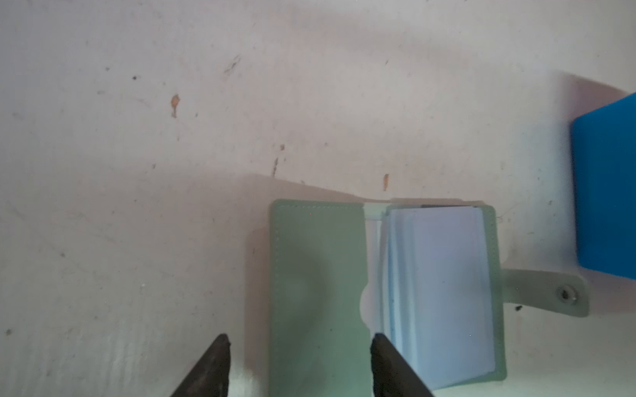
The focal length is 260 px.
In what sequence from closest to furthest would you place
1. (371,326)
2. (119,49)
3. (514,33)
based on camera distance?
(119,49), (371,326), (514,33)

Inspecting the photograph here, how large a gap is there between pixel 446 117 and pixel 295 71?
4.17 inches

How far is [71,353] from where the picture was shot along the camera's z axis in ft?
0.331

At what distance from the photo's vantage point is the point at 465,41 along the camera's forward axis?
0.194 metres

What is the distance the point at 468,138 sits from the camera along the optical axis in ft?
0.611

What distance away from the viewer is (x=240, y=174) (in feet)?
0.430

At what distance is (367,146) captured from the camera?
0.519ft

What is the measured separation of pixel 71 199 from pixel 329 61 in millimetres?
145

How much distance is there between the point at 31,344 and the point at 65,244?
0.038 meters

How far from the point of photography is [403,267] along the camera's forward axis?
153 mm

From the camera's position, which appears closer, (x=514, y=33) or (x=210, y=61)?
(x=210, y=61)

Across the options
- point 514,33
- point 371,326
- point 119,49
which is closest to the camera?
point 119,49

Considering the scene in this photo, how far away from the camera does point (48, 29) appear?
0.353ft

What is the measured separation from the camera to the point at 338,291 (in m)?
0.130

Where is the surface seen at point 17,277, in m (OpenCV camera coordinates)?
(-0.123, 0.030, 0.097)

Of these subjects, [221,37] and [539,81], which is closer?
[221,37]

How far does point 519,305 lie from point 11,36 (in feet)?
1.038

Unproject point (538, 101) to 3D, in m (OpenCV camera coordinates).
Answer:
(0.172, -0.071, 0.215)

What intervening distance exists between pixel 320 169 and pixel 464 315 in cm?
12.1

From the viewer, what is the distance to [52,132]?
105mm

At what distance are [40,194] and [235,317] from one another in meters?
0.098

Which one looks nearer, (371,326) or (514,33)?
(371,326)

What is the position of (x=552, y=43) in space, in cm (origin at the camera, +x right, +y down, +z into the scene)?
(19.1, -11.9, 22.8)
